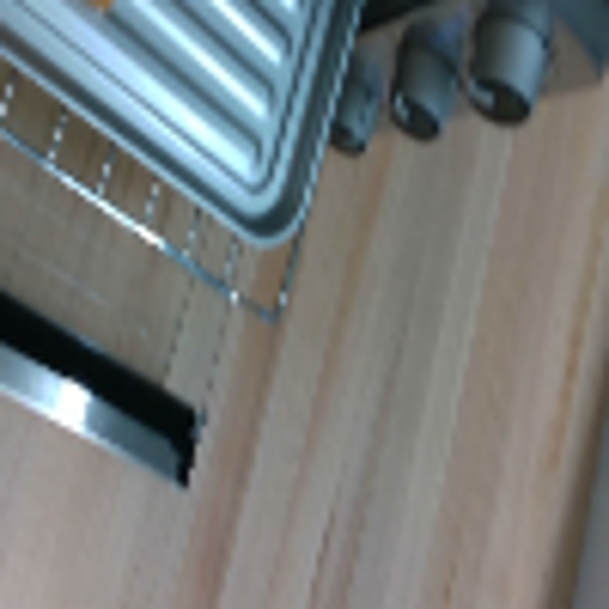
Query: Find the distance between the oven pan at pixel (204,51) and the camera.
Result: The oven pan at pixel (204,51) sits about 36.6 centimeters away.
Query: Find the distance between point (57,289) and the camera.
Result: Point (57,289) sits about 40.3 centimeters away.
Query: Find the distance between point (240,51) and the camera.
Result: Point (240,51) sits about 37.6 centimeters away.
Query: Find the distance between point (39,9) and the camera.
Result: Point (39,9) sits about 32.4 centimeters away.
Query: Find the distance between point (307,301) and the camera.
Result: Point (307,301) sits about 49.3 centimeters away.
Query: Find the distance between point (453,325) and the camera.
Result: Point (453,325) sits about 56.4 centimeters away.
